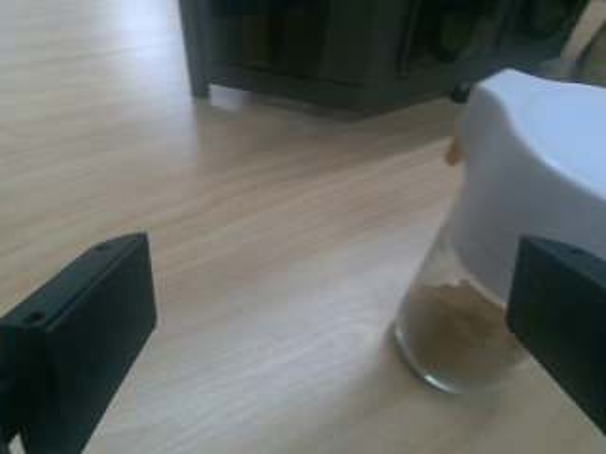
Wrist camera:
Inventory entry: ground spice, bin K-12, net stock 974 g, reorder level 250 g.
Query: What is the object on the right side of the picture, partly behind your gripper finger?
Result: A clear jar with a white lid
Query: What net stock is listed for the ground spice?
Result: The listed net stock is 974 g.
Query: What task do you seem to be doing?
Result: I seem to be reaching for a jar on a wooden surface, perhaps to grasp it.
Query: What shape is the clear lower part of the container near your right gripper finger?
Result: Roughly cylindrical
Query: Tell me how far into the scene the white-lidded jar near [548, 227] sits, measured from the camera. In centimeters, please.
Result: 9.8 centimeters
